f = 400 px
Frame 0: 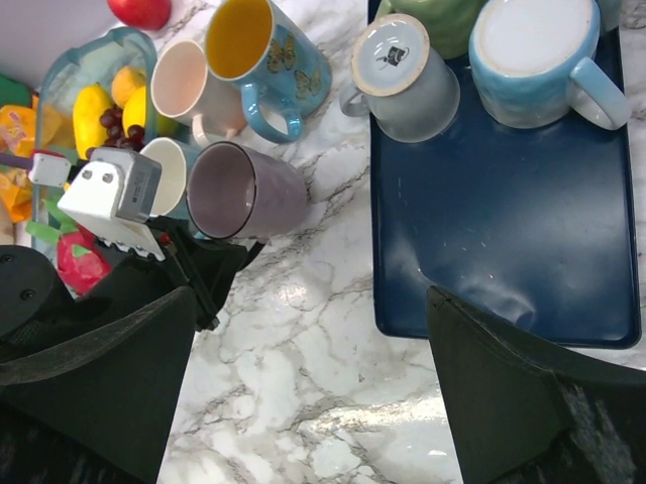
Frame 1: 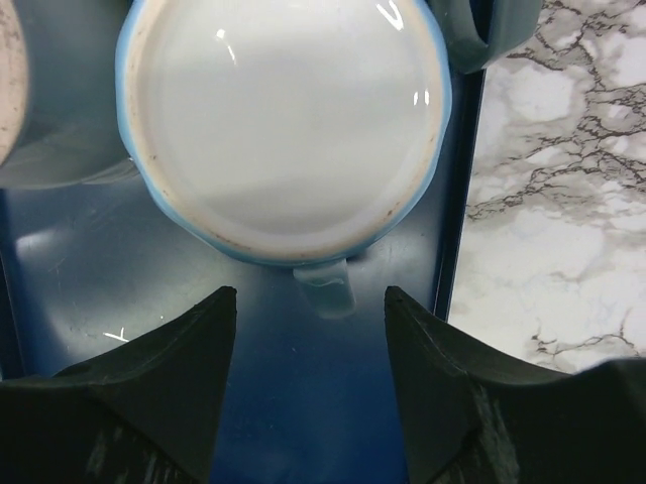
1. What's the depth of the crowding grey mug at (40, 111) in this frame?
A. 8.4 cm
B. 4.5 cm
A.
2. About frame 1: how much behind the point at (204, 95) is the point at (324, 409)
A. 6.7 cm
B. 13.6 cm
B.
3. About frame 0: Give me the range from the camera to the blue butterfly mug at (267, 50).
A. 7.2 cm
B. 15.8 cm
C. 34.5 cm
C.
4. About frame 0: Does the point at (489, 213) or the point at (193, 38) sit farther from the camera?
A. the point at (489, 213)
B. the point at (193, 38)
B.
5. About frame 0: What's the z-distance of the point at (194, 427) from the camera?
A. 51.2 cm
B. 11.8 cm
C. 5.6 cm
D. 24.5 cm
A.
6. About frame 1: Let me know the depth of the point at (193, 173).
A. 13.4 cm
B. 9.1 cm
B.
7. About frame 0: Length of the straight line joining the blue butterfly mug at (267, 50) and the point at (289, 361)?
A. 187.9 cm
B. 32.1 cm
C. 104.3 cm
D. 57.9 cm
B.
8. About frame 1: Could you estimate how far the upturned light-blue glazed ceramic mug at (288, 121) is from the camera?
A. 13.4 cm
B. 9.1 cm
B.
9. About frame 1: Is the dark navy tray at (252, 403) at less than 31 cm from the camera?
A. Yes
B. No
A.
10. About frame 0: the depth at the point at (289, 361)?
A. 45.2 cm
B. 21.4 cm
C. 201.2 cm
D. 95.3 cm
A.
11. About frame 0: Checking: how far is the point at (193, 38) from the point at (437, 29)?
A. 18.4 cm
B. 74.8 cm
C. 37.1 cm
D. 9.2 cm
C.
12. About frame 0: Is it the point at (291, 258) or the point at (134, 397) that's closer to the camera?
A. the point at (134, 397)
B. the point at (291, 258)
A.
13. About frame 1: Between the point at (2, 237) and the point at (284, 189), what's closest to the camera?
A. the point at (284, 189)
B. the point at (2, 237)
A.
